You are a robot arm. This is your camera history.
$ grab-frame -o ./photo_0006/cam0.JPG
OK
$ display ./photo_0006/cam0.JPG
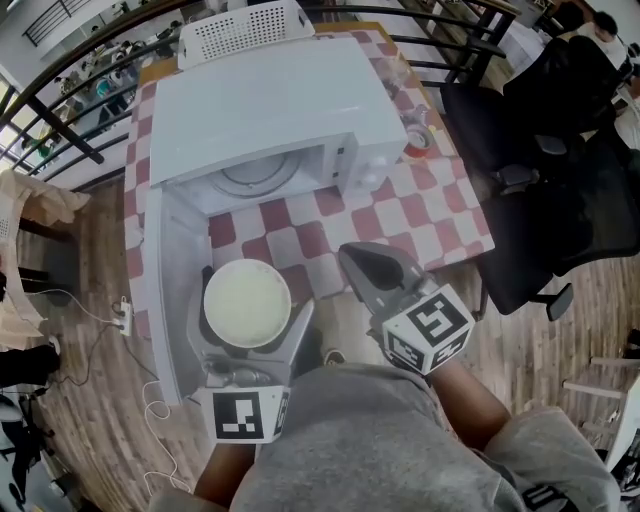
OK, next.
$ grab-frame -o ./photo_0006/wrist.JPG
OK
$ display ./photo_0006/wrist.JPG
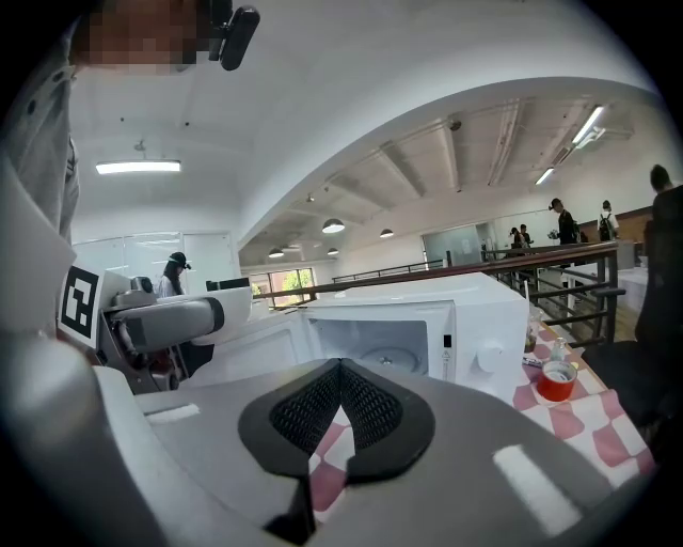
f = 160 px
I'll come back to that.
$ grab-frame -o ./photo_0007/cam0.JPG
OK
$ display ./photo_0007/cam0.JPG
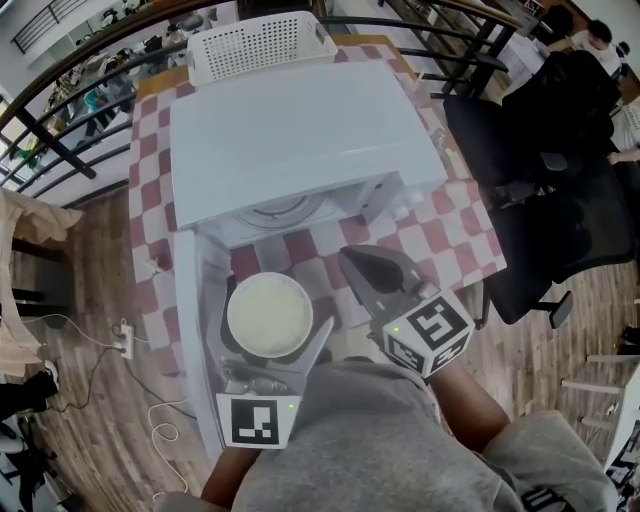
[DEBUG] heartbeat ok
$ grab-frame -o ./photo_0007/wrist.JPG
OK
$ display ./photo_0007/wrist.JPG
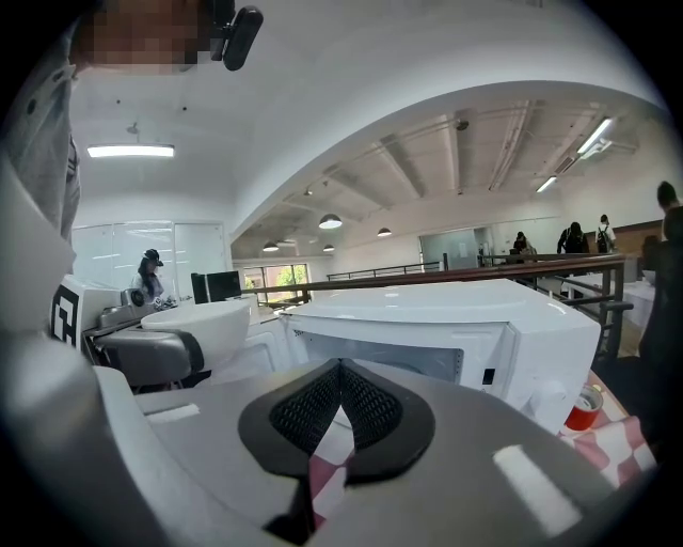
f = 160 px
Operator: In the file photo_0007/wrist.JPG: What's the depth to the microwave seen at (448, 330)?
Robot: 0.15 m
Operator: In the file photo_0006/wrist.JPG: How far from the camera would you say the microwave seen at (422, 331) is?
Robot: 0.46 m
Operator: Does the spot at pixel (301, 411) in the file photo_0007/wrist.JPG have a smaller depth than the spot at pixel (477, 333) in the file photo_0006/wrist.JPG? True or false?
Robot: true
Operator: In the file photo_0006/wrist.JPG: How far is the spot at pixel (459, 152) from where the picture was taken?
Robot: 2.64 m
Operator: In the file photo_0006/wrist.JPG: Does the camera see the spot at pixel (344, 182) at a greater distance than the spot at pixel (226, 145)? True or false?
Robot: true
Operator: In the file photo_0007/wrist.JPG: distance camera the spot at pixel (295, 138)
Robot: 1.48 m
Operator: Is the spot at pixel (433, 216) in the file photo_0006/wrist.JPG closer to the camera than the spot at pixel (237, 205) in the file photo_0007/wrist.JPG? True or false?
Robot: false
